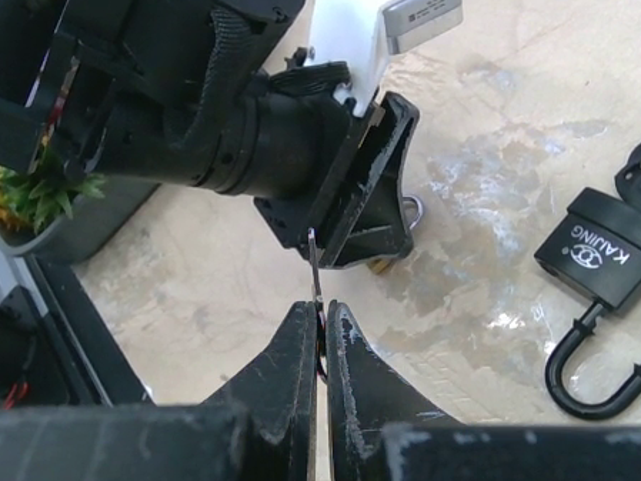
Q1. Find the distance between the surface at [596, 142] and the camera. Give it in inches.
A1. 13.2 inches.

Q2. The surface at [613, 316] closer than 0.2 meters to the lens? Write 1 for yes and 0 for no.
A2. 0

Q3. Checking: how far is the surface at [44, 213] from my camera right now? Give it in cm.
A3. 49.2 centimeters.

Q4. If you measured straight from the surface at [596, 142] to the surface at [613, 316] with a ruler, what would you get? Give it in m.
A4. 0.112 meters.

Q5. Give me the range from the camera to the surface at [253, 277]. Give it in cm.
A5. 43.3 centimeters.

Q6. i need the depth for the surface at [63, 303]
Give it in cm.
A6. 55.3 centimeters.

